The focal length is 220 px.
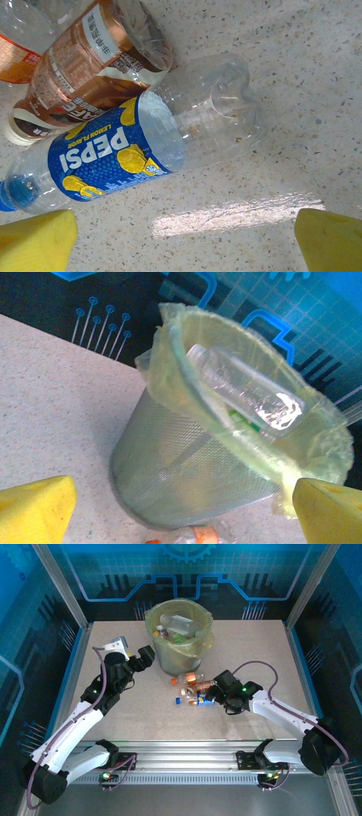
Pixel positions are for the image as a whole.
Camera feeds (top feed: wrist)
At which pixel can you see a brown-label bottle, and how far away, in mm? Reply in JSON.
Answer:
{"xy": [90, 62], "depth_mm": 125}

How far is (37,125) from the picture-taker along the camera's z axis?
177mm

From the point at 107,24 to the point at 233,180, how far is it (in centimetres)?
13.4

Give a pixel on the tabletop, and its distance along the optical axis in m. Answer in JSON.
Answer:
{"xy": [294, 85], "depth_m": 0.150}

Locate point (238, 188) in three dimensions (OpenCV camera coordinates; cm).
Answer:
(4.4, 3.9, 17.1)

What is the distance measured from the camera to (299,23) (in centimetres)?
14.4

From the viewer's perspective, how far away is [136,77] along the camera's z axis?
13.5cm

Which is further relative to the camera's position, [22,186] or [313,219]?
[22,186]

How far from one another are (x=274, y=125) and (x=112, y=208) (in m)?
0.160

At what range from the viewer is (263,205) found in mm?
168

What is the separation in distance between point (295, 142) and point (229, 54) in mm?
78

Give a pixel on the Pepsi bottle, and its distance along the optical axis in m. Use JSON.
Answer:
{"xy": [141, 147], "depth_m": 0.124}

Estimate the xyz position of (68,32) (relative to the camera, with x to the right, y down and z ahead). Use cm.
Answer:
(-6.6, -6.1, 12.7)

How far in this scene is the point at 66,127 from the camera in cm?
17.4

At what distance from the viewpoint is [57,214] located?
84 mm

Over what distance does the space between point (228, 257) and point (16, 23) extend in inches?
9.13

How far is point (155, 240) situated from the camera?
0.658 feet

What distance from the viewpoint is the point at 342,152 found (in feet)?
0.483

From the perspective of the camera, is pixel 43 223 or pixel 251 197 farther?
pixel 251 197

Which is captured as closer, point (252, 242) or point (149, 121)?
point (149, 121)
